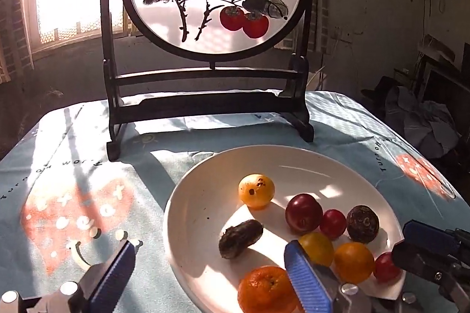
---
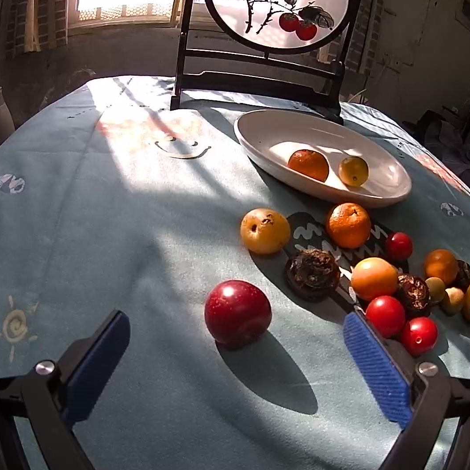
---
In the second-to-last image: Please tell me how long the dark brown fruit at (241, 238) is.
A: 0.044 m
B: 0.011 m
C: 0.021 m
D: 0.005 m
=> A
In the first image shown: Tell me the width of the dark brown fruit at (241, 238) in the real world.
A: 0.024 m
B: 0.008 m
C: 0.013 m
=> A
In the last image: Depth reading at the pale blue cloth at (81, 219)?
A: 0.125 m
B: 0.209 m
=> B
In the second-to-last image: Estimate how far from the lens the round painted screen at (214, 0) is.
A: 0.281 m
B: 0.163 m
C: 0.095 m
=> A
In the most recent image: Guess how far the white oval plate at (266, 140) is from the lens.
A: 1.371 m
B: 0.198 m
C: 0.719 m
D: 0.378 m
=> D
